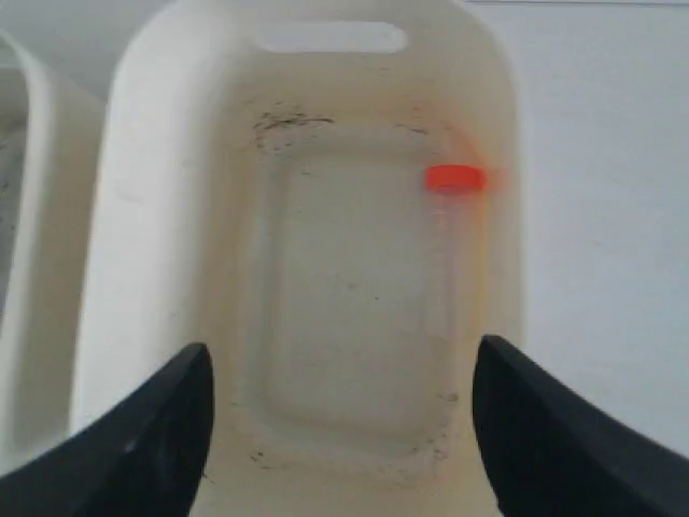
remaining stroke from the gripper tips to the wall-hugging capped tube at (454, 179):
8.2 in
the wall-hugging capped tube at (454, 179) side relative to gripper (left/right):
Right
